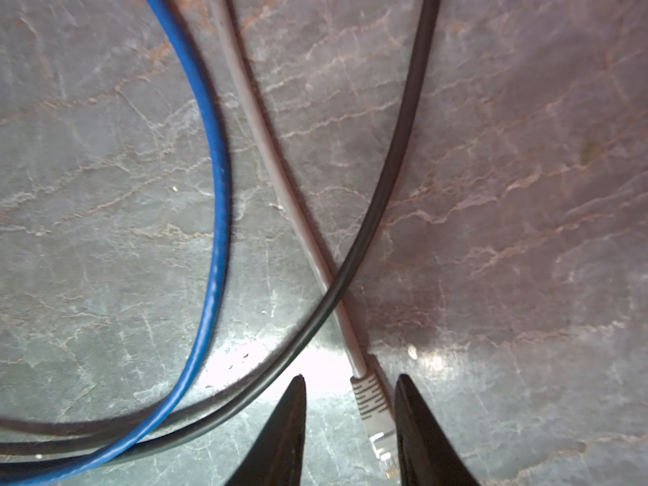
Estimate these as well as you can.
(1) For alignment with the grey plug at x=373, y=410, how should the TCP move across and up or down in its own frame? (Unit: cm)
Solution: 1.3 centimetres to the right and 3.1 centimetres down
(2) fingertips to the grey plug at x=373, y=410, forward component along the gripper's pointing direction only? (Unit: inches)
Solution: 0.5 inches
